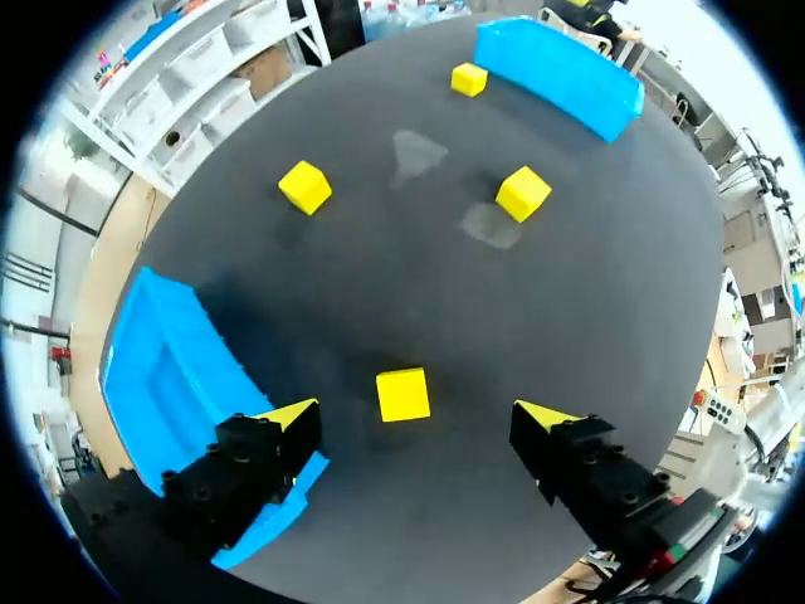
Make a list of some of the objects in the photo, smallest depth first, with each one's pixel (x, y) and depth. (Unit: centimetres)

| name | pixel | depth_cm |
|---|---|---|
| yellow cube | [403, 394] | 15.7 |
| yellow cube | [521, 194] | 18.0 |
| yellow cube | [305, 184] | 18.4 |

